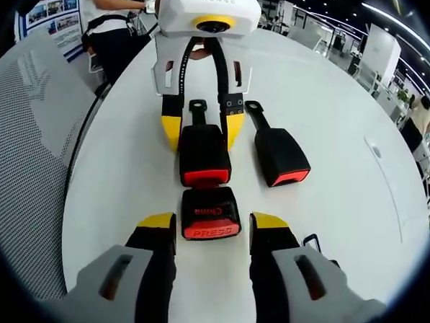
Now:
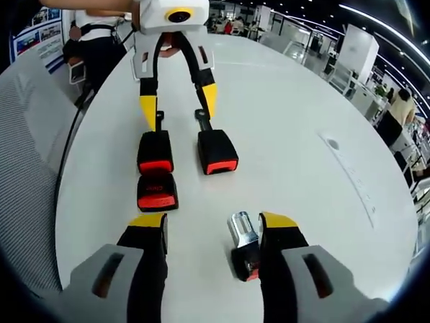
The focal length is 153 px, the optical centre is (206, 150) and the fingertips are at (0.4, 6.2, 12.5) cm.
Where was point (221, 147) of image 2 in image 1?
[288, 153]
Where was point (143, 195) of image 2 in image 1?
[194, 220]
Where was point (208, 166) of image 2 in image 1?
[277, 178]
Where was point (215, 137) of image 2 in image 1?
[278, 139]
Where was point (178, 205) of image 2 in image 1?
[239, 231]
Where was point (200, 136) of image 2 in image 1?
[263, 136]
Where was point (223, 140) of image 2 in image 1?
[290, 143]
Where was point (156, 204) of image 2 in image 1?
[213, 234]
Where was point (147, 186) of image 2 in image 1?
[198, 207]
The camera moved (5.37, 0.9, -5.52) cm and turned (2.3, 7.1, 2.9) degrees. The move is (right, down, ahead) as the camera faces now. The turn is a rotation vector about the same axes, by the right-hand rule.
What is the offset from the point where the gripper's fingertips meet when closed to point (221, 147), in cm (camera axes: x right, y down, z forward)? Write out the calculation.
Match in image 1: (288, 153)
Lens distortion: too large to triangulate
Estimated depth ≈ 22.1 cm
Right of the camera = (x - centre x) * depth / focal length = (221 - 206) * 22.1 / 153 = 2.2 cm
Down from the camera = (y - centre y) * depth / focal length = (147 - 150) * 22.1 / 153 = -0.4 cm
From the fingertips = (right, down, depth) - fingertips = (2.2, -0.4, 22.1) - (0.4, 6.2, 12.5) = (1.8, -6.6, 9.6) cm
Between the fingers? no
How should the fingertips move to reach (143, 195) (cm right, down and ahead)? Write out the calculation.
Match in image 1: (194, 220)
Lens distortion: too large to triangulate
Estimated depth ≈ 16.5 cm
Right of the camera ≈ -7.5 cm
Down from the camera ≈ 5.2 cm
From the fingertips = (right, down, depth) - fingertips = (-7.5, 5.2, 16.5) - (0.4, 6.2, 12.5) = (-7.9, -1.0, 4.0) cm
Between the fingers? no
